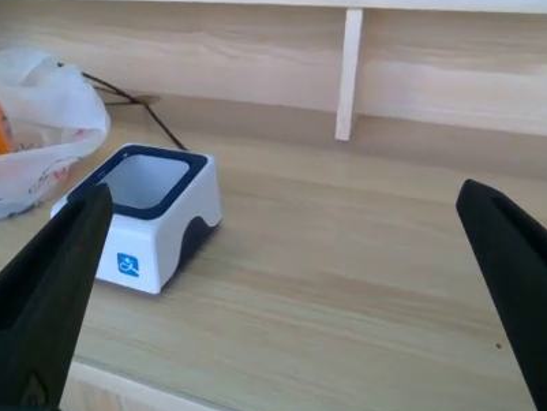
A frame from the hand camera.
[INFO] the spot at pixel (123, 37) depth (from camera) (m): 0.744
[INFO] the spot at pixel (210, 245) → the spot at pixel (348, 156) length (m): 0.235
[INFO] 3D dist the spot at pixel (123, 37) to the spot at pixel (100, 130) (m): 0.344
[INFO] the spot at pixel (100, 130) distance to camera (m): 0.473
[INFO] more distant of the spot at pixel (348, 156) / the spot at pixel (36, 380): spot at pixel (348, 156)
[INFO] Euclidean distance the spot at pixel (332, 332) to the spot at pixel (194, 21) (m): 0.552
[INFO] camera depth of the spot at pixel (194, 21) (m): 0.685
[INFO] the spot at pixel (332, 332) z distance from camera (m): 0.307
